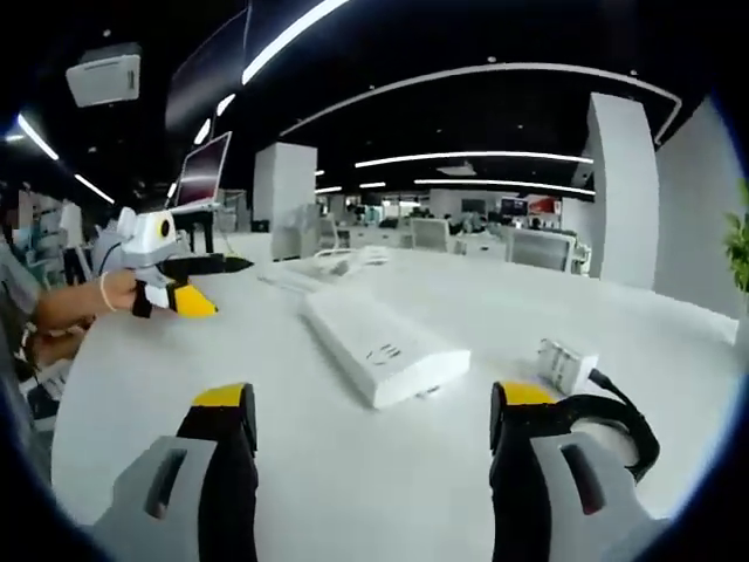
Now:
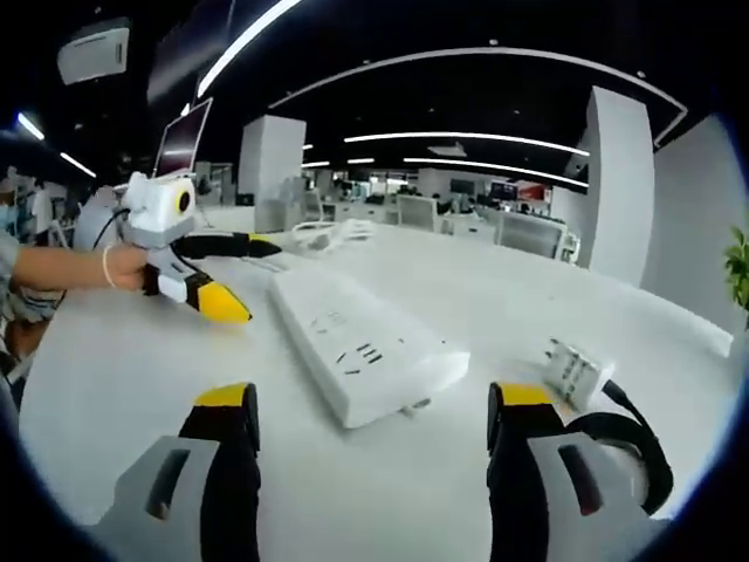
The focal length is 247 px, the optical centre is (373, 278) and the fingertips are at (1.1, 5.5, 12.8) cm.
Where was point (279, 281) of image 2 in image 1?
[309, 303]
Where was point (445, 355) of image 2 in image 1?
[447, 352]
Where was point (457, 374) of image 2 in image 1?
[459, 368]
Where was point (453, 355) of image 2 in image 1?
[456, 353]
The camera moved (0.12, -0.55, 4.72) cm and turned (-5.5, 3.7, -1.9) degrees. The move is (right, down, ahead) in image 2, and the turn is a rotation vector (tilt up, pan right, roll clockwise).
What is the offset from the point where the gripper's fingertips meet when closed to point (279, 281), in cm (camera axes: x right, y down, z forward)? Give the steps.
Same point in image 1: (309, 303)
Lens distortion: too large to triangulate
Depth by eye ≈ 25.5 cm
Right of the camera ≈ -10.2 cm
Down from the camera ≈ 0.3 cm
Offset = (right, down, depth) − fingertips = (-10.2, 0.3, 25.5) − (1.1, 5.5, 12.8) = (-11.3, -5.2, 12.7) cm
Would closing now pinch that exact spot? no
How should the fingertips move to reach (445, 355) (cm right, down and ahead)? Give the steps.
Same point in image 1: (447, 352)
Lens distortion: small
Corrected for the turn = (447, 352) rotated by (5.5, -3.7, 1.9) degrees = (426, 328)
Shift in y = 328 − 355 = -27 px
Pixels from centre = 328 − 278 = 50 px
Depth = (focal length × move down − pixels from centre × move ahead) / shift = (247 × (-0.55) − 50 × 4.72) / (-27) = (-135.85 − 236) / (-27) = -371.85 / (-27) = 13.8 cm
Right of the camera ≈ 4.3 cm
Down from the camera ≈ 4.6 cm
Offset = (right, down, depth) − fingertips = (4.3, 4.6, 13.8) − (1.1, 5.5, 12.8) = (3.2, -0.9, 1.0) cm
Would closing now pinch that exact spot? maybe
